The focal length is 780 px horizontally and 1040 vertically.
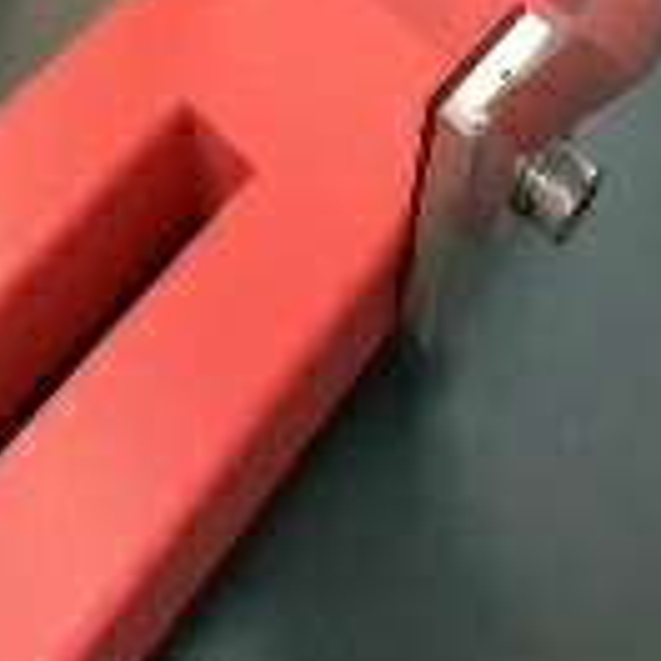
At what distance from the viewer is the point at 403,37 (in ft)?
0.473

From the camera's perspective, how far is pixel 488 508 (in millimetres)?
143

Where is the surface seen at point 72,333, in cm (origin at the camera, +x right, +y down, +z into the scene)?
(-4.9, 0.0, 14.4)

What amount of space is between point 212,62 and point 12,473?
0.065 metres

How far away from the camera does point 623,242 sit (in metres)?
0.167

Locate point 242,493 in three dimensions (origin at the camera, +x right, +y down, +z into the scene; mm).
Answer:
(-14, 19, 123)

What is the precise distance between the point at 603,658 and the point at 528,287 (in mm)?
55

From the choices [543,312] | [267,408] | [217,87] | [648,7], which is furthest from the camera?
[543,312]

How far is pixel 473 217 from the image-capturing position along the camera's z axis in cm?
12.1

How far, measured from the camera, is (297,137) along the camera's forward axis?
0.441ft

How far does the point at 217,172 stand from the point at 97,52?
28 mm

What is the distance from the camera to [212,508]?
11.6cm

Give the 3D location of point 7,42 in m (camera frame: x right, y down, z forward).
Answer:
(-0.076, -0.051, 0.176)

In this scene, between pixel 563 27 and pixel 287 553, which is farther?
pixel 287 553

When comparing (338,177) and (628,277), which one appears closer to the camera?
(338,177)

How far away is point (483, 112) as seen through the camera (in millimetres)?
111

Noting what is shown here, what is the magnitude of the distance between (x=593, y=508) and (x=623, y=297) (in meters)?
0.036

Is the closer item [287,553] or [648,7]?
[648,7]

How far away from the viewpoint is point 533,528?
14.2 cm

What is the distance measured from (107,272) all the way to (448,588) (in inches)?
2.93

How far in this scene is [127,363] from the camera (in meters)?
0.117

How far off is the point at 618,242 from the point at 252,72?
81 mm

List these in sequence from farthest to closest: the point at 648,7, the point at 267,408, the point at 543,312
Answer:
the point at 543,312, the point at 267,408, the point at 648,7
